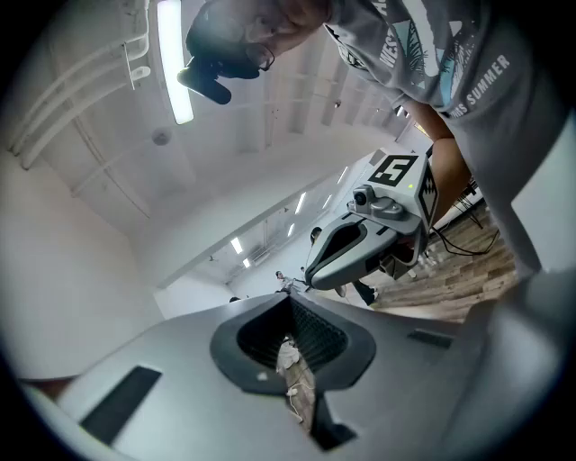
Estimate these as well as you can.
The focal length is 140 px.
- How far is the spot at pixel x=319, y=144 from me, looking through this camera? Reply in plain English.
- In camera coordinates, the spot at pixel x=319, y=144 has a depth of 2.99 meters.
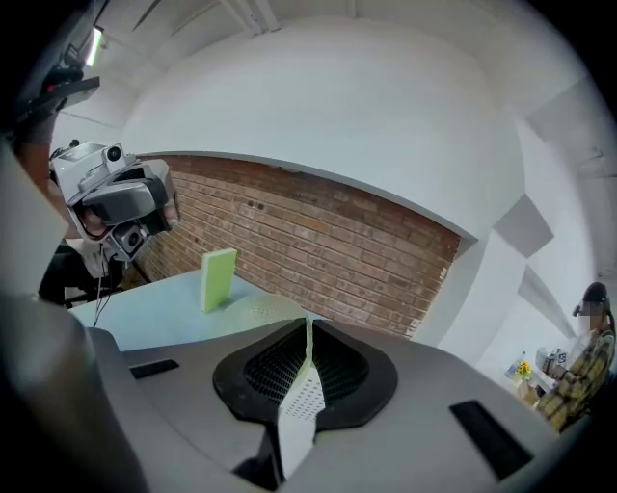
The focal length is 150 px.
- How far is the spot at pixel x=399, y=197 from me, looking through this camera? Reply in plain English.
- In camera coordinates, the spot at pixel x=399, y=197 has a depth of 0.51 meters.
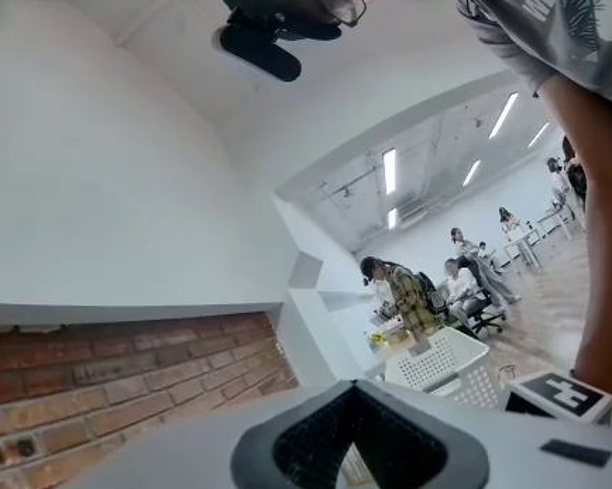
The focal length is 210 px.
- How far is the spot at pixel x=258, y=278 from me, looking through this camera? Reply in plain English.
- In camera coordinates, the spot at pixel x=258, y=278 has a depth of 1.09 meters.
